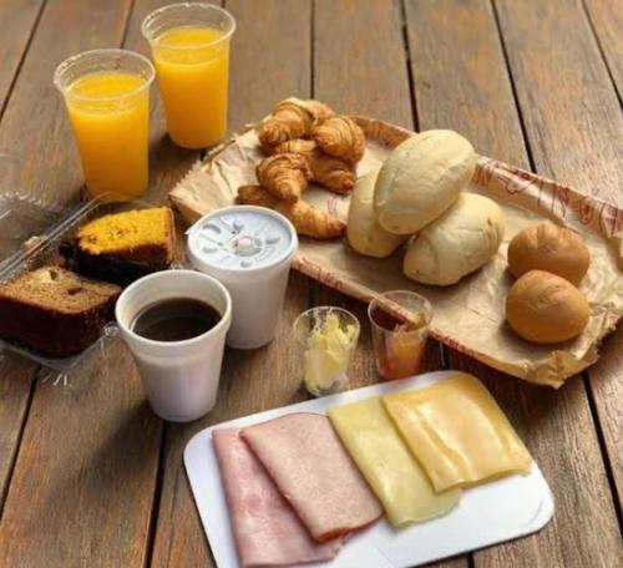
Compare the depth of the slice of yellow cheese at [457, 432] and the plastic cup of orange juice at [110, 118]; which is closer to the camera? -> the slice of yellow cheese
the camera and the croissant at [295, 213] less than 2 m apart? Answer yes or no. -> yes
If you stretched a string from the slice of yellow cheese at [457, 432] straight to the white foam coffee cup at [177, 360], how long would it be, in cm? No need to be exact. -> approx. 17 cm
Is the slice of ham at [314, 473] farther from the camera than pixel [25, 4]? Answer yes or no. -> no
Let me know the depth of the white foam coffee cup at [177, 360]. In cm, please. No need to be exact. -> approx. 77 cm
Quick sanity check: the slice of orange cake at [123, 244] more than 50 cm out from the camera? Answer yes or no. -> yes
